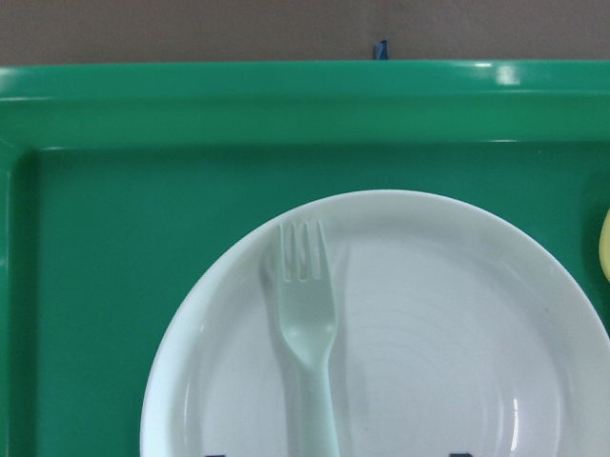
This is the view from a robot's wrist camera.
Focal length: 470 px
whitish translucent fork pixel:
(305, 324)
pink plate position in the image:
Not in frame.
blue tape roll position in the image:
Not found.
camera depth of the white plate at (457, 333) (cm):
18.0
